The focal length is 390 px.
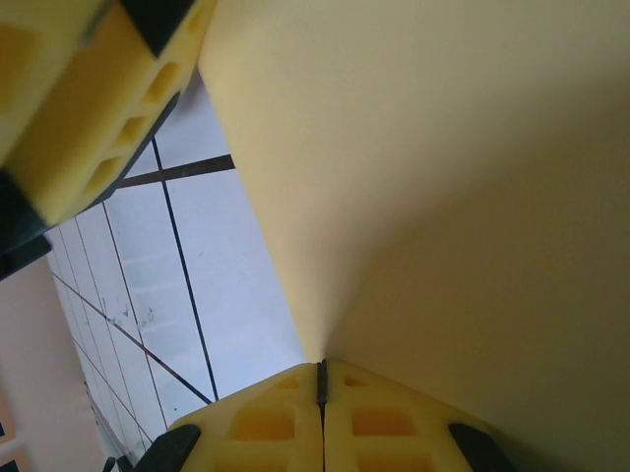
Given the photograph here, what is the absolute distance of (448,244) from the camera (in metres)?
0.06

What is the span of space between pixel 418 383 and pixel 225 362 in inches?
3.55

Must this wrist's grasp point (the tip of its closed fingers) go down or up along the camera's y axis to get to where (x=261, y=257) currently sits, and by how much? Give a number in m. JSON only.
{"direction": "up", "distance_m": 0.030}

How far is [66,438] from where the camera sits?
603 millimetres

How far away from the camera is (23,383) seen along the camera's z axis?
0.56 m

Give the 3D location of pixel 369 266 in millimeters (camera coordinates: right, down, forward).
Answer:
(11, 5, 76)

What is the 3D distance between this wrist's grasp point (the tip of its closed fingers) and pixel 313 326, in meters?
0.01

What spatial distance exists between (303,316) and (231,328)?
45 millimetres

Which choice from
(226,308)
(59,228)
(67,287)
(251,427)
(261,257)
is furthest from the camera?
(67,287)

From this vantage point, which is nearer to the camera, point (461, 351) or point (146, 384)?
point (461, 351)

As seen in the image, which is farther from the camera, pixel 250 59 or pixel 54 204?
pixel 250 59

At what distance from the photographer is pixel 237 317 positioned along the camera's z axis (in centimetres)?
12.6

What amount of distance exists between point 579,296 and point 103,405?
1.921 ft

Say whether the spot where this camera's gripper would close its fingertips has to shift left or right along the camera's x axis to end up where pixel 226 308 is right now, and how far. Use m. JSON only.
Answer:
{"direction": "left", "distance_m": 0.032}

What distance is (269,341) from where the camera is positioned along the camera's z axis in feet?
0.38

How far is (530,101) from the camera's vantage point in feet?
0.15

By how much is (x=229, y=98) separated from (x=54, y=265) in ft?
1.66

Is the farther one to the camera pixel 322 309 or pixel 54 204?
pixel 322 309

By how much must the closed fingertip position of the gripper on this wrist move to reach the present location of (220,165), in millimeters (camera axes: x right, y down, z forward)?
(-28, -55, 16)

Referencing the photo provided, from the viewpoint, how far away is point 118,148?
7.3 centimetres

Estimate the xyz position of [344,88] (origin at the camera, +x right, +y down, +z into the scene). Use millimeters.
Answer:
(5, -27, 69)

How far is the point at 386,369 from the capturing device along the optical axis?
0.08m

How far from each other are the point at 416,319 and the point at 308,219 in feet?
0.10

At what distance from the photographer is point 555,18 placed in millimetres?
43

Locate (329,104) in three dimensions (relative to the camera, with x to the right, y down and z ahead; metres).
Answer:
(0.003, -0.025, 0.072)

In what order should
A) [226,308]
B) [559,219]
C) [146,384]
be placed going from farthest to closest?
1. [146,384]
2. [226,308]
3. [559,219]
